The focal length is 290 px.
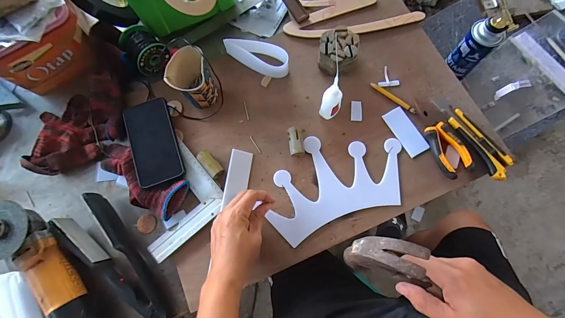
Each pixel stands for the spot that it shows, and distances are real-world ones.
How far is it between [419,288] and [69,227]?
0.537 m

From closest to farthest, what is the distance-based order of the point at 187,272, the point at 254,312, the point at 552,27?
the point at 187,272
the point at 552,27
the point at 254,312

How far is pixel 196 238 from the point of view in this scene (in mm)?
486

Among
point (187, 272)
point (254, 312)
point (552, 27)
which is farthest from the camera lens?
point (254, 312)

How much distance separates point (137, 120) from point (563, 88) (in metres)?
0.755

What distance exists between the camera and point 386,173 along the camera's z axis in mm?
497

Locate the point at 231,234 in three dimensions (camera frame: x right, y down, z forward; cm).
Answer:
(-7.0, 10.4, 39.5)

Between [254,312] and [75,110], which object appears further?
[254,312]

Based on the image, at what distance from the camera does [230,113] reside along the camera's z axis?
0.547m

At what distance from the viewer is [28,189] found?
0.547 metres

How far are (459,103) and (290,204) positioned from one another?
359mm

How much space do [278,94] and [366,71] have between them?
17.4 cm

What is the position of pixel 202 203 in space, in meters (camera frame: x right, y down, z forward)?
(-0.137, 0.076, 0.489)

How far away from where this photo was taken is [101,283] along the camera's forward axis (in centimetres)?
45.8

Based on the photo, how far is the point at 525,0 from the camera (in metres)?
0.760

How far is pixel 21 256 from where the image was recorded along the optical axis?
433 millimetres

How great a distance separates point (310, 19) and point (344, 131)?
0.249 meters

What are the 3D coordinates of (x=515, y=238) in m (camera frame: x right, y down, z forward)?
(0.953, 0.324, 1.172)

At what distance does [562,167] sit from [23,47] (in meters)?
1.798

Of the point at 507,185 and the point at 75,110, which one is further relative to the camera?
the point at 507,185

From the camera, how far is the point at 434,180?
1.619 feet

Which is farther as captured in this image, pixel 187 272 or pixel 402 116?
pixel 402 116

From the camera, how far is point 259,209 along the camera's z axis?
44.9 cm
